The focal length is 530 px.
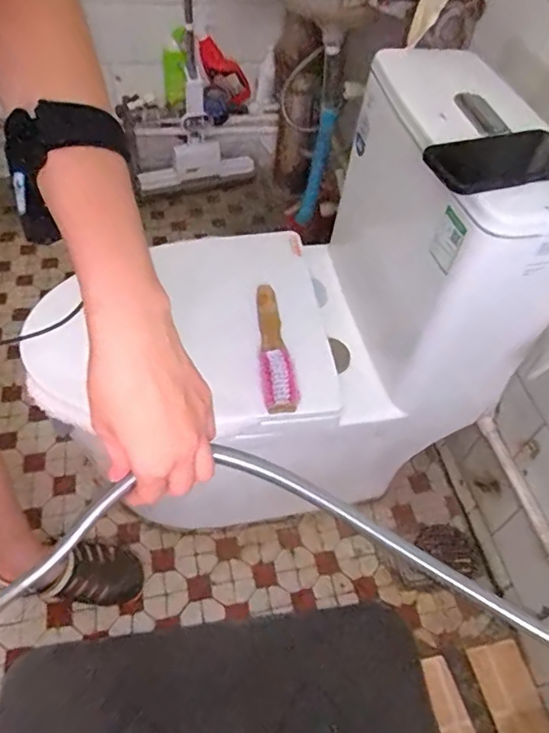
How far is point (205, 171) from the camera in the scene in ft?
5.249

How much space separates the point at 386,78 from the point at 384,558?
32.25 inches

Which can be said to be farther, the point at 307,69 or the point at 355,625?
the point at 307,69

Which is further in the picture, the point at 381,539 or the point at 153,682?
the point at 153,682

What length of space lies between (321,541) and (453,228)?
0.683 meters

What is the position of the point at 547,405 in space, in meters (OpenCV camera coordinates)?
(0.411, 0.057, 0.806)

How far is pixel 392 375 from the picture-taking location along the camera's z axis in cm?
105.7

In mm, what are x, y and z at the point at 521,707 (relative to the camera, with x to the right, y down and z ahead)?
(409, 563, 903)

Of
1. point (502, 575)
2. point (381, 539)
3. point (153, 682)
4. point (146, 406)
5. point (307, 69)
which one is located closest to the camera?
point (146, 406)

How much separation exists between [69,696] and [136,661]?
0.110 m

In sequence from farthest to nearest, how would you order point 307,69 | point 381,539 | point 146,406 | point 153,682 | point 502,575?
point 307,69
point 502,575
point 153,682
point 381,539
point 146,406

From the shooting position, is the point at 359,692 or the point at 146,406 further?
the point at 359,692

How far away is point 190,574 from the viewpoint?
1.006 metres

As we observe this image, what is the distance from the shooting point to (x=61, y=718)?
86.3 cm

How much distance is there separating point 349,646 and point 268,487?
313 mm

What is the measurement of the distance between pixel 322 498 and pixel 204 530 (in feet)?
2.301

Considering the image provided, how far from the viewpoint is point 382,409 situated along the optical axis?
79.7cm

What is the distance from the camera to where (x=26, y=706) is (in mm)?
863

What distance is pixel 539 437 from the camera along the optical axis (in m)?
0.845

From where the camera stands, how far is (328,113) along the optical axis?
121.4 cm

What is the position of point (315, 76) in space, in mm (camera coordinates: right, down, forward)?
(103, -723, 1310)

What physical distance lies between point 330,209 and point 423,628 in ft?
3.120

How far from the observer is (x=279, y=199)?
164.2 centimetres
